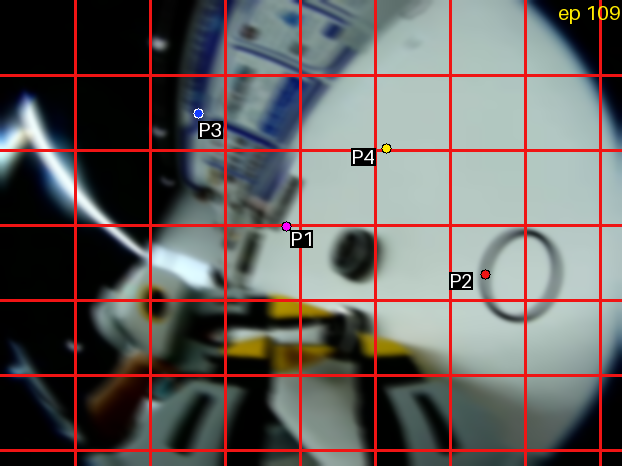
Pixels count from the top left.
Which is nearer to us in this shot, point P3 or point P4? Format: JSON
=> {"answer": "point P4"}
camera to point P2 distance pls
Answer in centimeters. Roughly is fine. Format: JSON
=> {"answer_cm": 8}
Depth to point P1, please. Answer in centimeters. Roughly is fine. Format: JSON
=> {"answer_cm": 47}
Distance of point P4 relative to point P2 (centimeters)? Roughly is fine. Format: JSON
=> {"answer_cm": 18}
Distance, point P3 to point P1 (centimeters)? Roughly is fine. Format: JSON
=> {"answer_cm": 296}
